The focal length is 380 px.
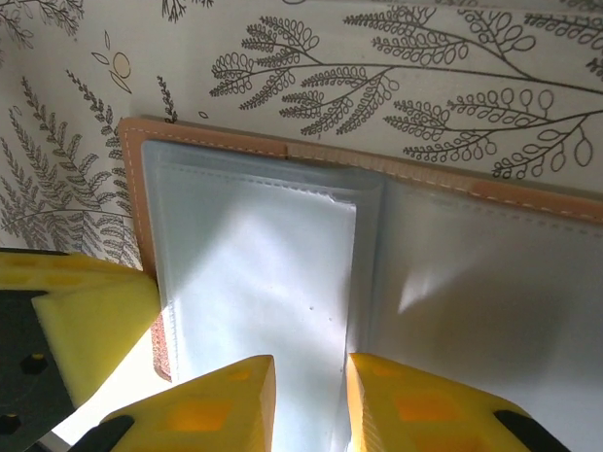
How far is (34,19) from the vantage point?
12.8 cm

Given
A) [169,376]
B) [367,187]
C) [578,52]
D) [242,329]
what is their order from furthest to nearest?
[169,376] → [242,329] → [367,187] → [578,52]

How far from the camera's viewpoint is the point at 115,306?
0.388 ft

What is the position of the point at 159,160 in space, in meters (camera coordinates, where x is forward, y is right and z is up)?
(0.111, -0.041, 0.019)

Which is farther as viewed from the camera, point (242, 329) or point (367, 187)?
point (242, 329)

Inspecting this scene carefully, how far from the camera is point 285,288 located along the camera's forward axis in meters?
0.103

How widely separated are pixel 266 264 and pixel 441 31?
2.67 inches

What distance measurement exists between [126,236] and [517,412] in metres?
0.133

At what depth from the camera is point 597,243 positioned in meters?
0.070

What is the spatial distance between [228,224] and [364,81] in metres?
0.051

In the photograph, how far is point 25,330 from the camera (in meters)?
0.099

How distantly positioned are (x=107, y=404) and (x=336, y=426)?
0.152 metres

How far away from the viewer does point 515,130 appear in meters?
0.071

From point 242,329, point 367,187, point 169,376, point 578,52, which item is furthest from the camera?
point 169,376

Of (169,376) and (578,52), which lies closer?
(578,52)

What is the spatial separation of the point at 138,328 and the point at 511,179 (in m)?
0.118

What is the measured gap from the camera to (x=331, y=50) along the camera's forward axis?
8.3 centimetres

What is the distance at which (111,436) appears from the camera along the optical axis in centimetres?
5.8

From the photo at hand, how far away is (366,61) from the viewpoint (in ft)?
0.264

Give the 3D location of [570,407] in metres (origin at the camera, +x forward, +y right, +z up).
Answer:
(0.083, 0.060, -0.041)

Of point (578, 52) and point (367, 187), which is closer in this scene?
point (578, 52)

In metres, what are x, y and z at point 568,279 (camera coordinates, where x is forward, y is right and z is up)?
(0.075, 0.054, -0.011)

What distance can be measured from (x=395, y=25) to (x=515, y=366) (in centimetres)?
7.9
